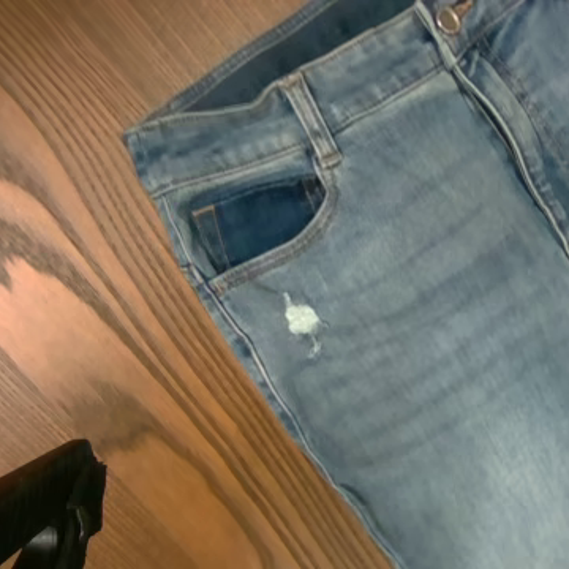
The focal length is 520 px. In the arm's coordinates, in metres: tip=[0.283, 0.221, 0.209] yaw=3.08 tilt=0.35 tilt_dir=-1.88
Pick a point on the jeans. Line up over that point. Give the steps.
Jeans: pixel (506, 211)
Going straight down, the gripper lands at: (317, 299)
Offset right in the image ≈ 0.118 m
Offset up in the image ≈ 0.055 m
Image right, in the arm's axes = (cos(yaw), sin(yaw)) = (cos(3.08), sin(3.08)) = (-0.998, 0.062)
Image up, in the arm's axes = (-sin(yaw), cos(yaw)) = (-0.062, -0.998)
Move = offset right * image right + offset up * image up = 0.118 * (-0.998, 0.062) + 0.055 * (-0.062, -0.998) = (-0.121, -0.048) m
New position = tip + move = (0.283, 0.221) + (-0.121, -0.048) = (0.162, 0.173) m
Distance to move = sqrt((-0.121)^2 + (-0.048)^2) = 0.130 m
Lined up before the move (within 0.02 m)? 0.130 >= 0.02, so no
